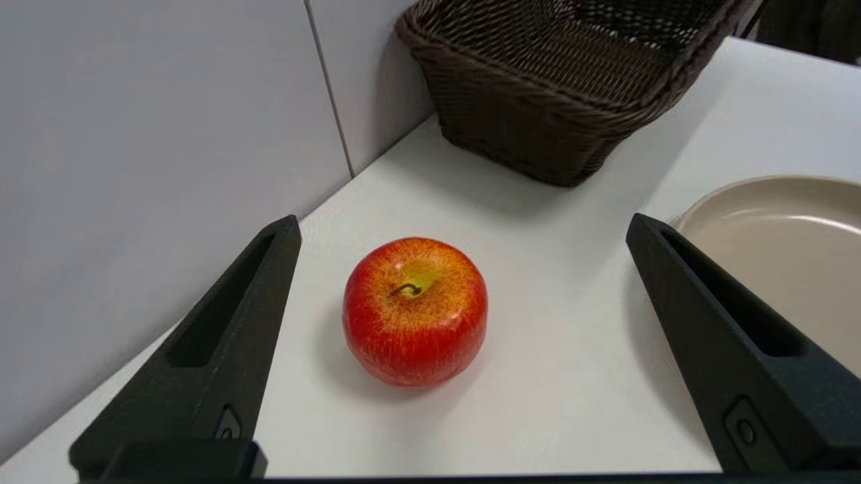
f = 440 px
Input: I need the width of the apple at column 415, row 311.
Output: 77 millimeters.
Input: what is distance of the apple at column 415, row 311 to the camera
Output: 221 millimeters.
